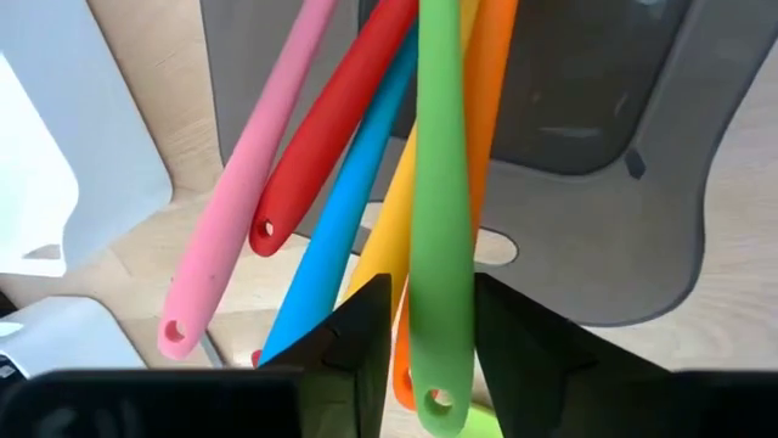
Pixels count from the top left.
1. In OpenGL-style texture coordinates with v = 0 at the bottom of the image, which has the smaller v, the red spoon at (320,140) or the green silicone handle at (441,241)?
the green silicone handle
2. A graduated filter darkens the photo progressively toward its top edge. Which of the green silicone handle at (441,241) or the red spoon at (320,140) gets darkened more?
the red spoon
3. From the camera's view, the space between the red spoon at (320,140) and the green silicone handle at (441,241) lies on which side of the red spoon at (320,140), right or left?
right
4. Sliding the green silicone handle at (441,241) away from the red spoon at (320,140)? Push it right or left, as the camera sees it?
right
